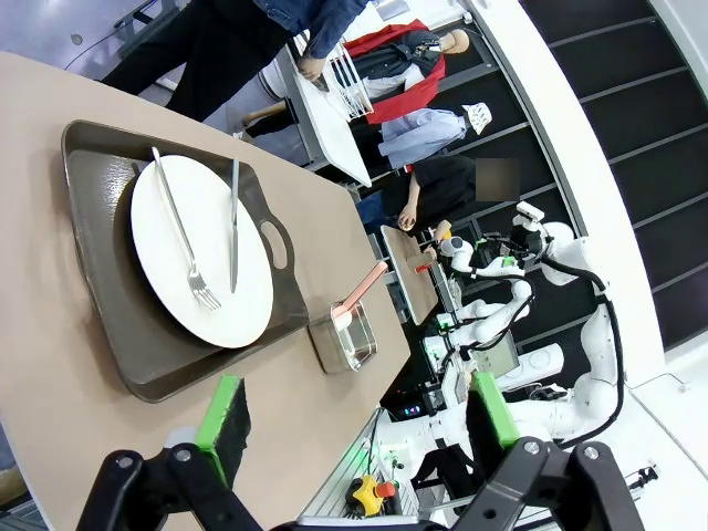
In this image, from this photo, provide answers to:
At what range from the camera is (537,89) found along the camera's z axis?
12.989 feet

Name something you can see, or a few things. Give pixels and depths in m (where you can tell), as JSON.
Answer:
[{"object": "tray", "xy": [101, 199], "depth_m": 0.357}, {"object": "pan", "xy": [345, 337]}]

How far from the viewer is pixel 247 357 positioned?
50.5 centimetres

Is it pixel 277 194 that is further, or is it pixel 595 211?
pixel 595 211

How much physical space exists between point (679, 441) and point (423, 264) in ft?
9.409

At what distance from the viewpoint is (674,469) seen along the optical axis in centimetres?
221.6

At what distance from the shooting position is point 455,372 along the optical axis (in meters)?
2.561

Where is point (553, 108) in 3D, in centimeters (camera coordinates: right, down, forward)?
(228.6, -185.5, 394.2)

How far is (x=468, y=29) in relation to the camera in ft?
14.017

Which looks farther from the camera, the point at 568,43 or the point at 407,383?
the point at 568,43

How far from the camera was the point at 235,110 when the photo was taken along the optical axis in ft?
7.974

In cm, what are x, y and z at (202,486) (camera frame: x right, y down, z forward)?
(-3.9, 5.5, 8.8)

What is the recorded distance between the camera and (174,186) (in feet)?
1.495

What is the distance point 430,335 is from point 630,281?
3.185 metres

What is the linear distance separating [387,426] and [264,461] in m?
0.786

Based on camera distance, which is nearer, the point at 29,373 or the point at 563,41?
the point at 29,373

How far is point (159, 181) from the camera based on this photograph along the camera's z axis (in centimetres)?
42.9

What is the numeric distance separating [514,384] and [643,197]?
2.680 meters
